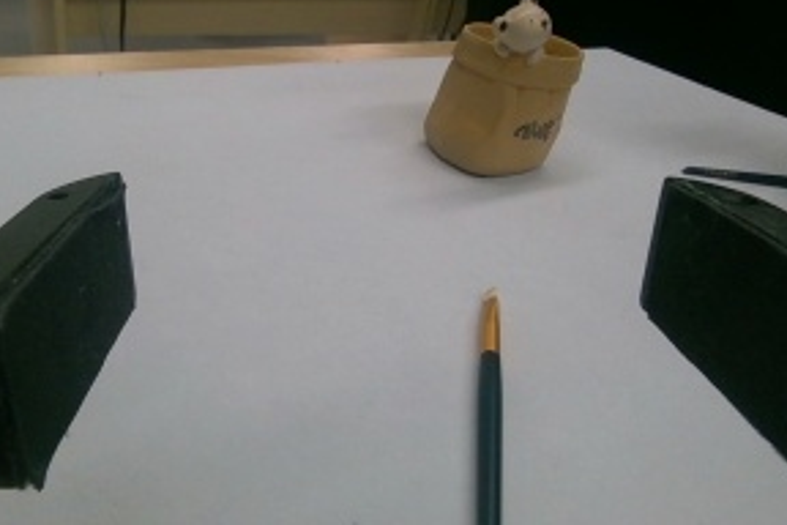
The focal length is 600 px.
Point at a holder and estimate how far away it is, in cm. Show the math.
Location: (504, 102)
Endpoints: (473, 174), (539, 6)
Apparent span = sqrt((539 - 473)**2 + (174 - 6)**2) = 180 px
Real span ~ 10.1 cm
Depth = focal length * real span / apparent span = 600 * 10.1 / 180 = 33.7 cm
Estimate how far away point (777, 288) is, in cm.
7.6
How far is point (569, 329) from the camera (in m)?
0.251
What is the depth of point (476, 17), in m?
1.661
